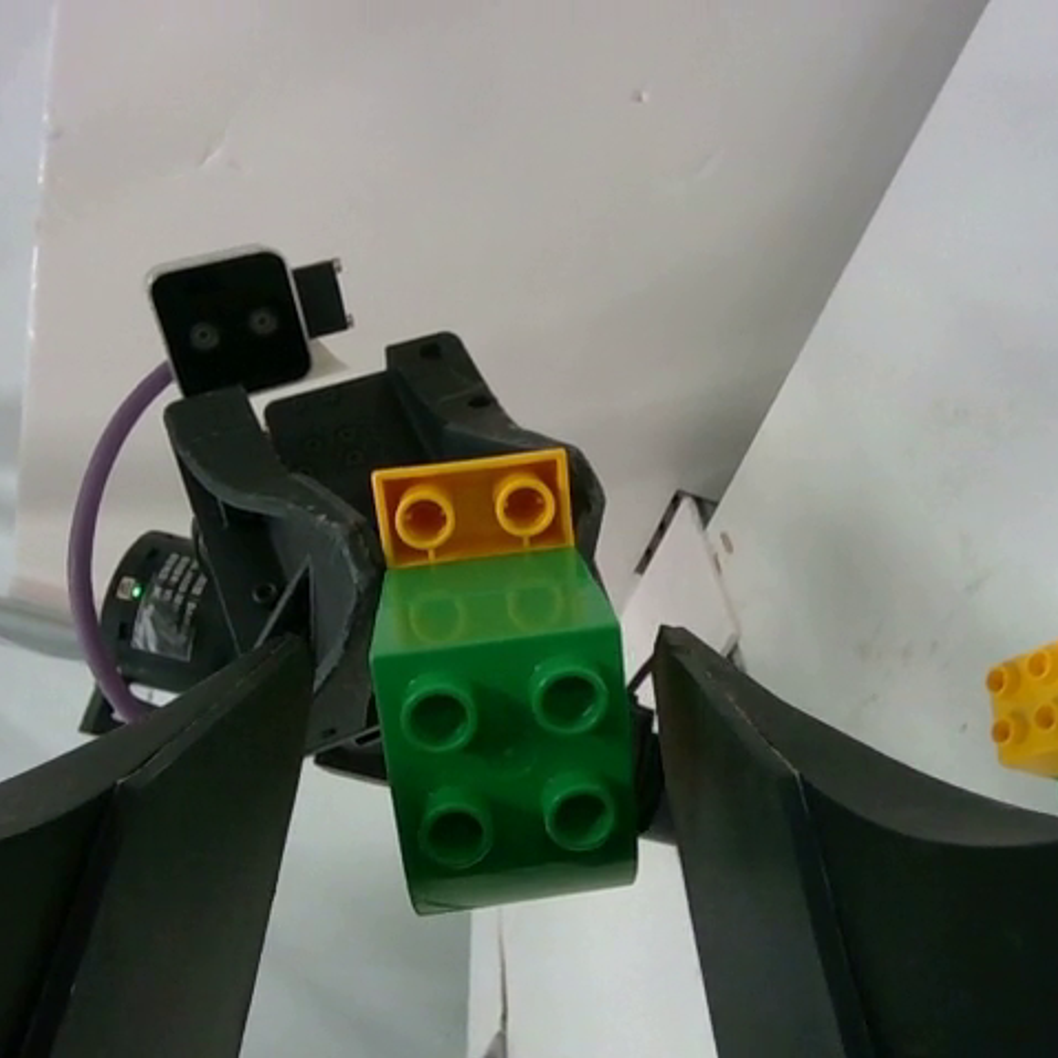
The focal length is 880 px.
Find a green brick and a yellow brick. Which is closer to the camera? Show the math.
Green brick: at (502, 741), depth ≈ 11.7 cm
Yellow brick: at (471, 504), depth ≈ 14.2 cm
Comparison: 11.7 < 14.2
Closer: green brick
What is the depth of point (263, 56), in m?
0.570
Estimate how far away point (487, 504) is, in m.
0.142
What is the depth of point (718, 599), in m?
0.625
